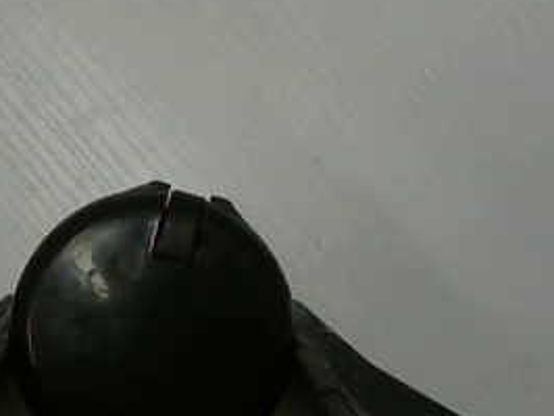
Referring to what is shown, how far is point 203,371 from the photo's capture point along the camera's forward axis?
0.117 metres

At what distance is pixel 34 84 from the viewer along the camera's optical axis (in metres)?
0.220

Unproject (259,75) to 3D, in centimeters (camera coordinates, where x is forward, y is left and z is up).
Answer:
(22.8, 0.5, 3.6)

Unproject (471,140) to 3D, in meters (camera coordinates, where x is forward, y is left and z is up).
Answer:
(0.232, -0.052, 0.018)

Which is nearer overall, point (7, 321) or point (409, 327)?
point (7, 321)

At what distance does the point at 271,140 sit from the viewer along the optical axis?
226mm

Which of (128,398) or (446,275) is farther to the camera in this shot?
(446,275)

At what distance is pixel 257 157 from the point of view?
8.84 inches

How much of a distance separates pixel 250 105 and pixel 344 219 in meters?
0.040

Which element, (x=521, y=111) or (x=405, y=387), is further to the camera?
(x=521, y=111)

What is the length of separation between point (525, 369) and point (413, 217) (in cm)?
4.8

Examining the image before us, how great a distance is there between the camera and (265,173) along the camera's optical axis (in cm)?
22.4

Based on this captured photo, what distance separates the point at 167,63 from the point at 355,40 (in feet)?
0.171

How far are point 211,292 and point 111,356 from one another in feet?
0.056

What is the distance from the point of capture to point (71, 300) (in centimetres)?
11.4

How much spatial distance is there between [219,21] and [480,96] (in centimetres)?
7.4

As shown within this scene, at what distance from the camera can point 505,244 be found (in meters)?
0.229

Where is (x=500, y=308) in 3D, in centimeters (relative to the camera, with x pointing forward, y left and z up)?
(22.6, -5.8, -2.6)

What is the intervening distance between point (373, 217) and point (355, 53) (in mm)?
46

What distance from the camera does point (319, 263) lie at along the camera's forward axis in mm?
223

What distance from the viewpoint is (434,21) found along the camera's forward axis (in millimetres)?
236
